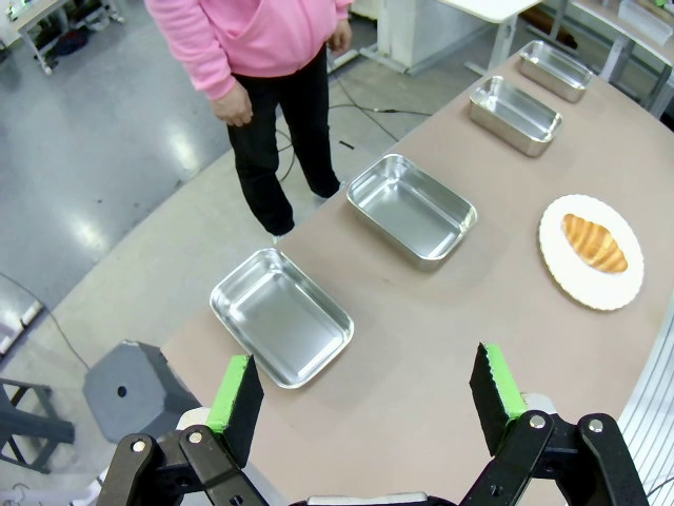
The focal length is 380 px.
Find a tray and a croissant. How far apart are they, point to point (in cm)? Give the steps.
Tray: pixel (284, 320), depth ≈ 54.0 cm
Croissant: pixel (591, 239), depth ≈ 54.3 cm
Offset across the image ≈ 51.6 cm
Depth offset = 54.3 - 54.0 = 0.3 cm
Straight-line distance = √(offset across the image² + depth offset²) = √(51.6² + 0.3²) = 51.6 cm
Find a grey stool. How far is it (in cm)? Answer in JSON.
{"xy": [134, 394], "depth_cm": 92.8}
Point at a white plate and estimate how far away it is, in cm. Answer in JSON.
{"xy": [595, 289], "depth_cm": 52.1}
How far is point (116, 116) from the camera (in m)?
2.232
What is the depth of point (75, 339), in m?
1.513
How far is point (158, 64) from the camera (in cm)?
249.2
